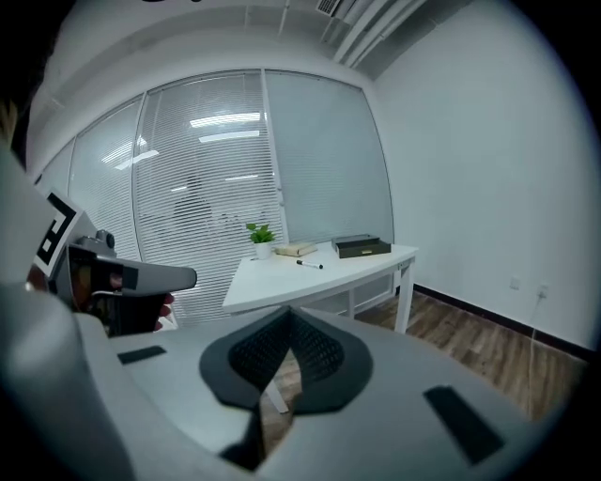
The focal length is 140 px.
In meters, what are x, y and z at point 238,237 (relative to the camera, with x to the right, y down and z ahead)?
(-0.387, -0.019, 0.895)

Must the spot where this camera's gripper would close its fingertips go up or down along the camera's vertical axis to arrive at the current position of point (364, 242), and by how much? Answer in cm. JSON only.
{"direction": "up", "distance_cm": 3.8}

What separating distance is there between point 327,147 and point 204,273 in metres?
1.31

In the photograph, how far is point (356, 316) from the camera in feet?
3.94

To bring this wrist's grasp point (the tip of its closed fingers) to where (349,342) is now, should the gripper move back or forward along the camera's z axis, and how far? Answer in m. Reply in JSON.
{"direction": "back", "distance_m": 0.048}

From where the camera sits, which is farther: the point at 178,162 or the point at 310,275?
the point at 178,162

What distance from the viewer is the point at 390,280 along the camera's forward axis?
1.34 m

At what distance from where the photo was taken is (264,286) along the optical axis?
16.77 inches

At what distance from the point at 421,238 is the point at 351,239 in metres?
0.91

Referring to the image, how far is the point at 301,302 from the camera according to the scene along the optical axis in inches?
15.31

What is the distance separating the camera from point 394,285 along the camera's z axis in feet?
4.44

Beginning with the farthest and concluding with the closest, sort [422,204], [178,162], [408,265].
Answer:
[422,204]
[178,162]
[408,265]

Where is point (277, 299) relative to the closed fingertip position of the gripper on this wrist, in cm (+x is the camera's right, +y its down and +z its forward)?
(-4.6, 10.4, 25.0)

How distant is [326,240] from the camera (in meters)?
1.08

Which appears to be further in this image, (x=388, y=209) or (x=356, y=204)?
(x=388, y=209)

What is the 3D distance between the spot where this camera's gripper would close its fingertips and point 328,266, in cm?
44.6

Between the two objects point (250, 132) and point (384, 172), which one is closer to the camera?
point (250, 132)

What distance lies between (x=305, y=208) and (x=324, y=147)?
52.9cm

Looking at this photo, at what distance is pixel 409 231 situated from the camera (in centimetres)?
116.3

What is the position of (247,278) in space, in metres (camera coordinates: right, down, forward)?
(-0.190, 0.146, 0.512)

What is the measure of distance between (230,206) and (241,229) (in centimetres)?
17.1

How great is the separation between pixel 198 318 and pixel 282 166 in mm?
1277

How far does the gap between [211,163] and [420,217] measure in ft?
5.70

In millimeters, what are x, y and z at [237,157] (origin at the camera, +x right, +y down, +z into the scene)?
(-409, -560, 837)

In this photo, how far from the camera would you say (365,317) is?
1156 millimetres

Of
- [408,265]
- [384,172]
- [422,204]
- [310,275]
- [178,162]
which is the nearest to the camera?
[310,275]

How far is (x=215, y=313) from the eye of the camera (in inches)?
34.84
